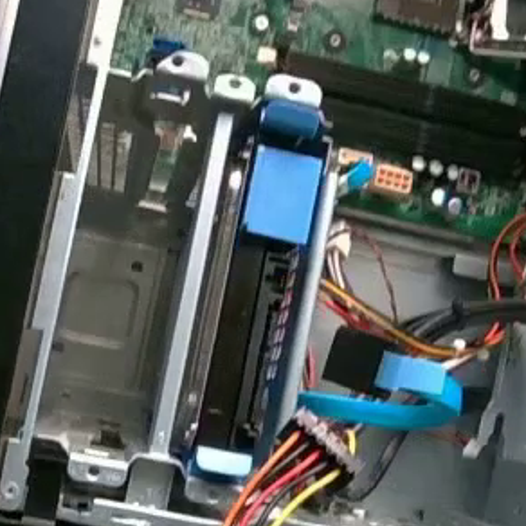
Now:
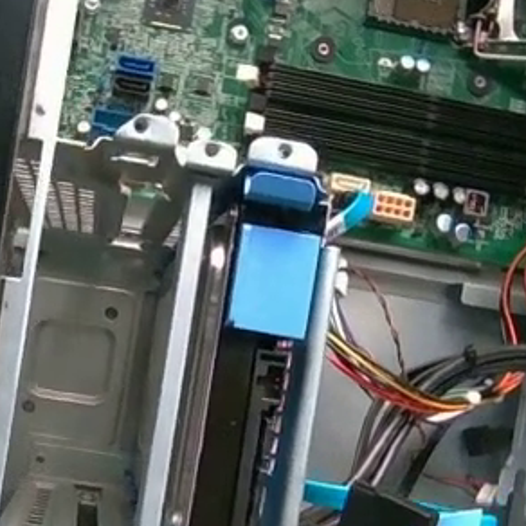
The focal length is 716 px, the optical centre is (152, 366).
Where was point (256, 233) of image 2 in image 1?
[268, 153]
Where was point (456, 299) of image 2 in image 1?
[448, 271]
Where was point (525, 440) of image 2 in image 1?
[504, 387]
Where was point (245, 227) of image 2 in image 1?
[260, 149]
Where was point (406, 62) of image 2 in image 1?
[408, 54]
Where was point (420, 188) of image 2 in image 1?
[418, 164]
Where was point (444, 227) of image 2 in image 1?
[438, 202]
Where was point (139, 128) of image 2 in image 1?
[176, 64]
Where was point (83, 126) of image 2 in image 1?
hidden
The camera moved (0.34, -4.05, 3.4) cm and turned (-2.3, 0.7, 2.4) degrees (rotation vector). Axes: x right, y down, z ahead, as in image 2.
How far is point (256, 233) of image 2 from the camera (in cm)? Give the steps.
In image 1: (268, 153)
Lens distortion: small
With the camera's turn undone = (268, 153) rotated by (2.3, -0.7, -2.4) degrees = (251, 117)
Disparity in y = 117 - 233 = -116 px
Pixels from centre = 117 - 366 = -249 px
Depth = (focal length · move down - pixels from centre · move ahead) / disparity = (716 · (-4.05) - (-249) · 3.4) / (-116) = (-2899.8 - (-846.6)) / (-116) = -2053.2 / (-116) = 17.7 cm
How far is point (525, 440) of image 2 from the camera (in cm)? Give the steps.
In image 1: (504, 387)
Lens distortion: small
With the camera's turn undone = (504, 387) rotated by (2.3, -0.7, -2.4) degrees = (493, 344)
Disparity in y = 344 - 440 = -96 px
Pixels from centre = 344 - 366 = -22 px
Depth = (focal length · move down - pixels from centre · move ahead) / disparity = (716 · (-4.05) - (-22) · 3.4) / (-96) = (-2899.8 - (-74.8)) / (-96) = -2825 / (-96) = 29.4 cm
